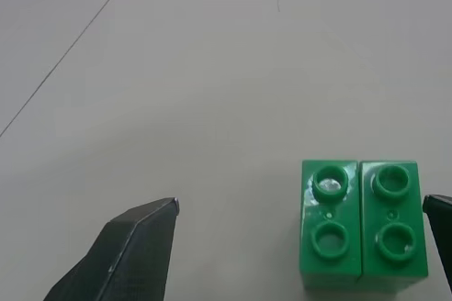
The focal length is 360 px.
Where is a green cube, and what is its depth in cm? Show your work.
Pixel: (330, 262)
Edges: (300, 224), (359, 224)
Span in pixels = 359 - 300 = 59 px
True span ≈ 1.6 cm
Distance = focal length · true span / span in pixels = 360 · 1.6 / 59 = 9.8 cm
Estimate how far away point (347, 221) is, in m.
0.101
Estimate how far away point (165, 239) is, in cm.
8.9
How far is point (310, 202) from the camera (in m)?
0.106
